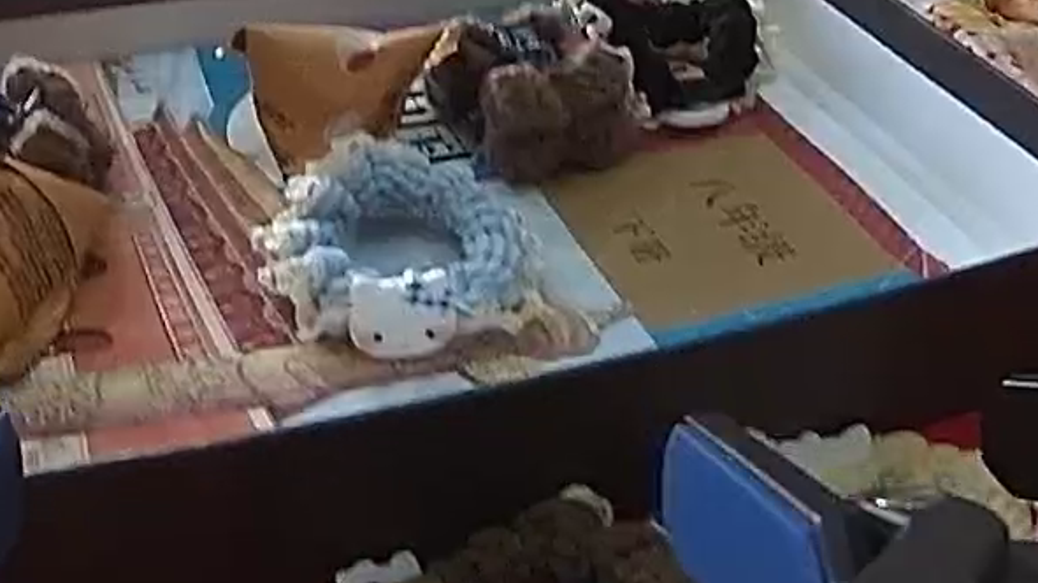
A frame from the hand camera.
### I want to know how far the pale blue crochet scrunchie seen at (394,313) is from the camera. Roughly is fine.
Approximately 0.27 m.

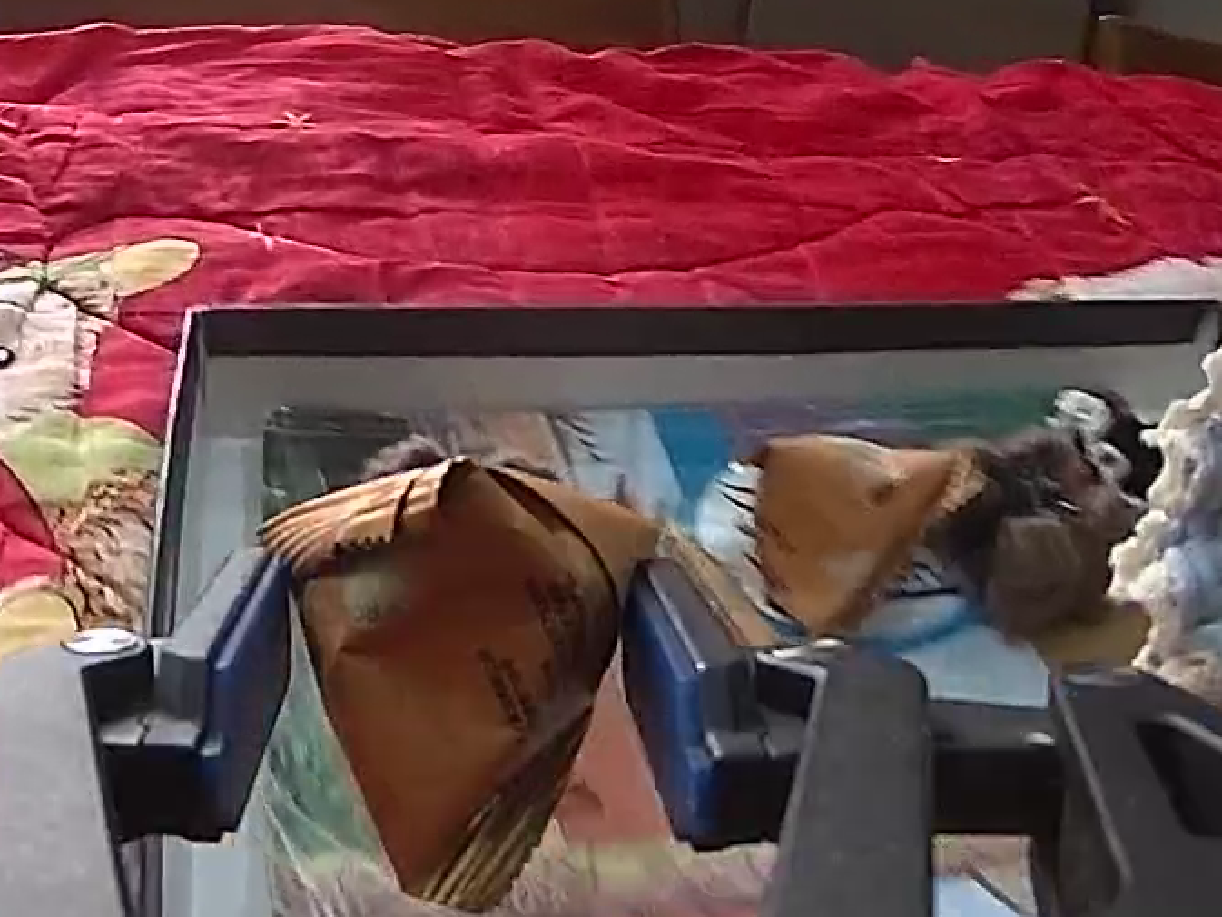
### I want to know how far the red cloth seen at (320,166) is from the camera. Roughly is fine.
Approximately 0.51 m.

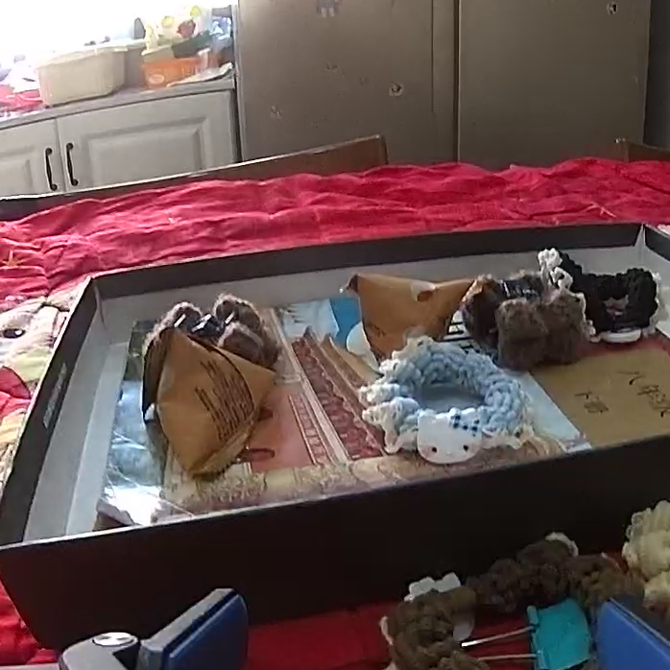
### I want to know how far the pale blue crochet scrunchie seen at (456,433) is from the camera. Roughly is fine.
Approximately 0.25 m.

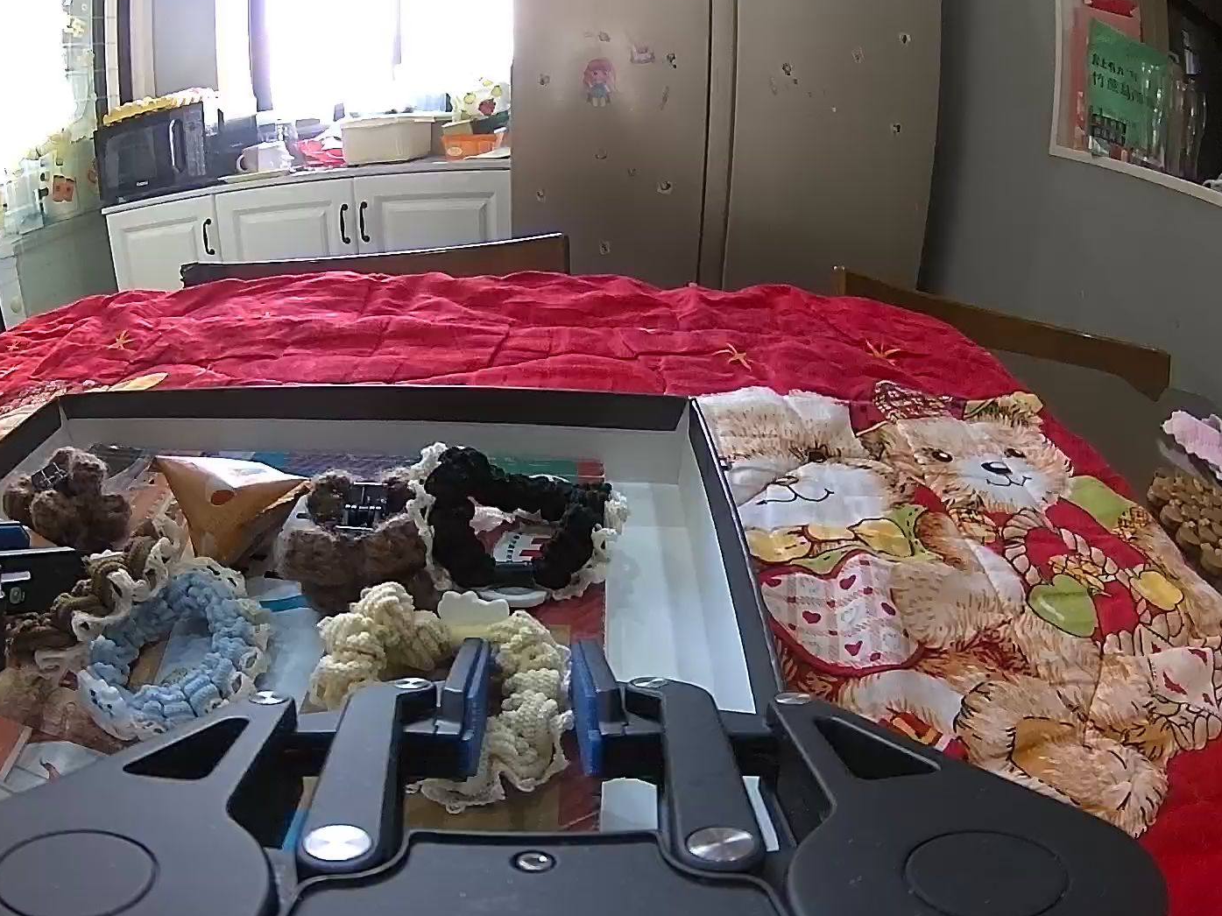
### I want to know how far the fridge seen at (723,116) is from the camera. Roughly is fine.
Approximately 1.11 m.

